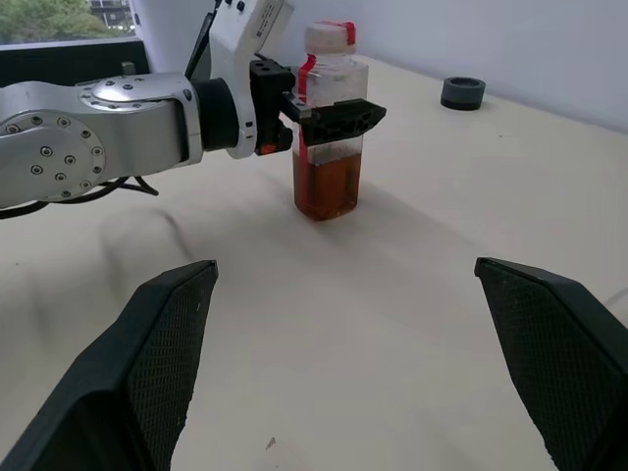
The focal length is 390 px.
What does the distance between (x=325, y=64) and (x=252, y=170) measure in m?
0.185

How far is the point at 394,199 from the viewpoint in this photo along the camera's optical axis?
0.399m

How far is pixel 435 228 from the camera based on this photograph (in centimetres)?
35.8

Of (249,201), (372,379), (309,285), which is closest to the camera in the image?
(372,379)

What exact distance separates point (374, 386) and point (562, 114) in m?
0.601

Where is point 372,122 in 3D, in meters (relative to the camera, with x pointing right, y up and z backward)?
(0.051, 0.092, -0.312)

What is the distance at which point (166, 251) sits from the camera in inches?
13.08

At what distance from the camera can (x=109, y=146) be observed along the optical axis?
0.243m

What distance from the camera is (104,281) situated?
303 mm

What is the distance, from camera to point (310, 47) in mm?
292

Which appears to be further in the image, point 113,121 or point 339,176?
point 339,176

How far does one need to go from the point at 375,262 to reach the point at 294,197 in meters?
0.107

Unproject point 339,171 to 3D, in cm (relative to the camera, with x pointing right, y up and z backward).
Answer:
(2.6, 5.7, -34.4)

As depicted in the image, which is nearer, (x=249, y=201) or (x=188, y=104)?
(x=188, y=104)

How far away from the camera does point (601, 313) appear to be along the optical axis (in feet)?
0.224

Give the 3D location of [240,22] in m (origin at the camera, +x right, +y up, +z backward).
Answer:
(-0.044, 0.138, -0.246)

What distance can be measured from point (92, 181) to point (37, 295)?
11.4 centimetres

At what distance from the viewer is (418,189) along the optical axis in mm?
413

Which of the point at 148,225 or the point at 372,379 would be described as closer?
the point at 372,379

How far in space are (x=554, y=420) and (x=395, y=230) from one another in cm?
29.0

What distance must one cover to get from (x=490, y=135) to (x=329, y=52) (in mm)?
341

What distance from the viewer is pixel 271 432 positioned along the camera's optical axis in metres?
0.207

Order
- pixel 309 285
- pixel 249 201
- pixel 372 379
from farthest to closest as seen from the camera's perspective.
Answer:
pixel 249 201 > pixel 309 285 > pixel 372 379
